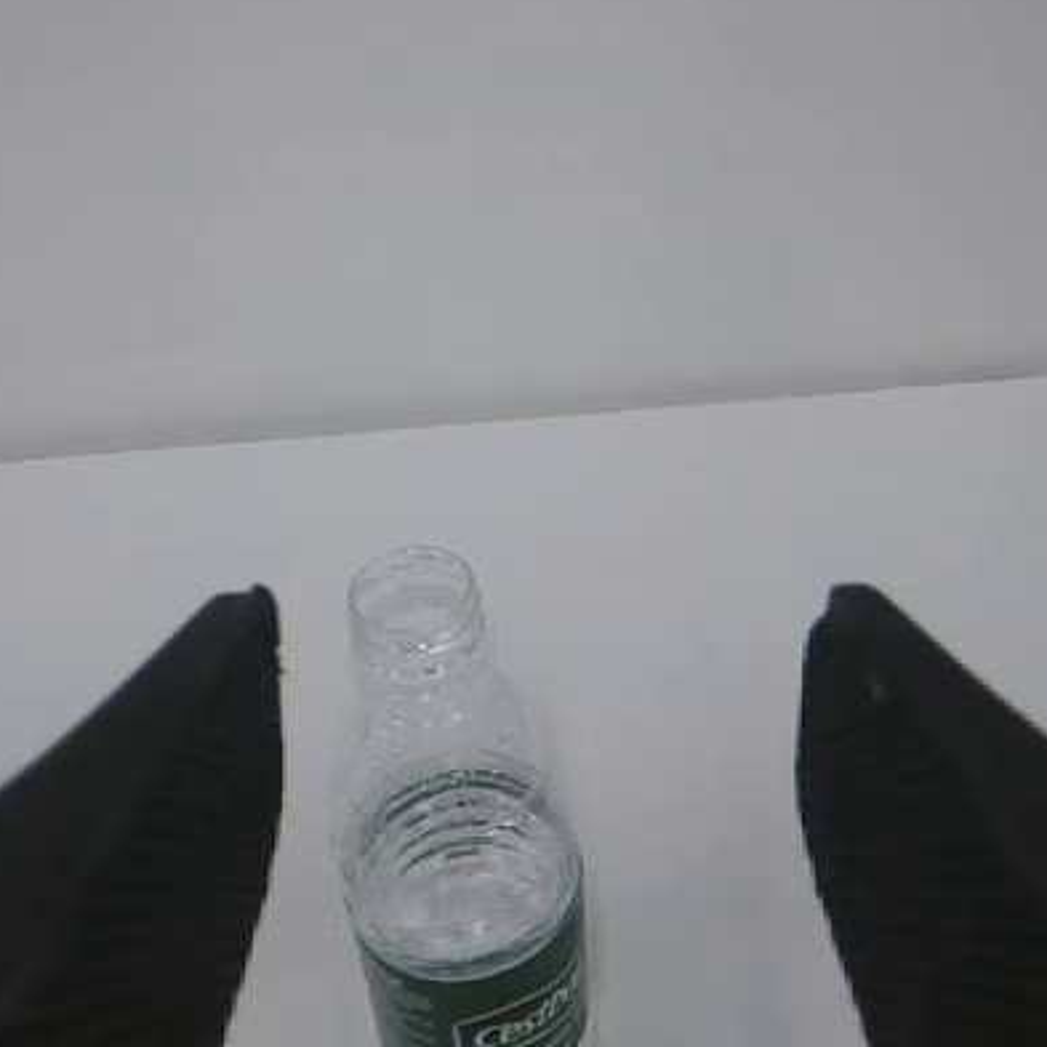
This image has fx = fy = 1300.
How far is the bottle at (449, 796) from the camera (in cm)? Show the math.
Actual size: about 4.9 cm
Edges: (350, 796), (555, 796)
Apparent size = 555 - 350 = 205 px
Depth = focal length * actual size / apparent size = 1300 * 4.9 / 205 = 31.1 cm
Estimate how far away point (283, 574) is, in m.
0.541
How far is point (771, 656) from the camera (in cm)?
48.0
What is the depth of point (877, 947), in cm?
10.0
